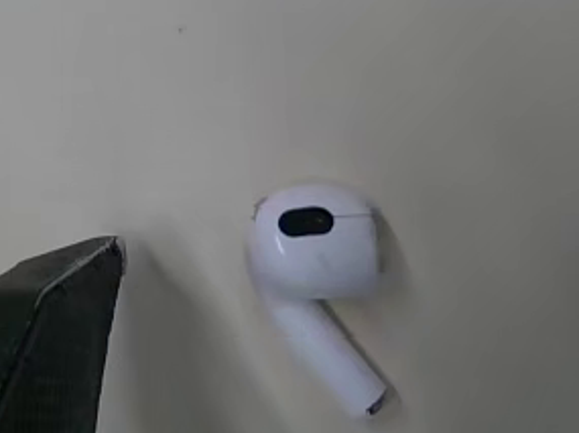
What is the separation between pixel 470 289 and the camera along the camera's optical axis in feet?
0.339

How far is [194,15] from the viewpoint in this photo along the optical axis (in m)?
0.105

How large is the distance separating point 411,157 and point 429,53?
0.54 inches

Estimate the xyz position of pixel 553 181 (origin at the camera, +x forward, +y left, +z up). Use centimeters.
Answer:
(10.2, -3.4, 0.4)

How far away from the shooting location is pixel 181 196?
106mm

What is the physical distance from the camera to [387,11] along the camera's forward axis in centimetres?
10.3

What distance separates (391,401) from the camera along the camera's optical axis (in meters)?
0.105

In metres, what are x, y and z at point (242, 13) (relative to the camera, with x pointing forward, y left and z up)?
(0.104, 0.006, 0.027)

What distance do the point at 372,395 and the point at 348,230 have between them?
2.1 centimetres

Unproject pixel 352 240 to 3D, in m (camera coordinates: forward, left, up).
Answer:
(0.098, -0.008, -0.003)

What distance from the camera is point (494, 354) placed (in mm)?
104

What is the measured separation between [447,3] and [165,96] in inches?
1.54

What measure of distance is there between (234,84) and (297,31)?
0.011 meters

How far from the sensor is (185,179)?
10.6 cm

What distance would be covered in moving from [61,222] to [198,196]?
1.9 centimetres

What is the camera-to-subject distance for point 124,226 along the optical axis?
107mm

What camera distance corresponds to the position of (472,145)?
0.102m

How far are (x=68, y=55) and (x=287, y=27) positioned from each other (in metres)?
0.030
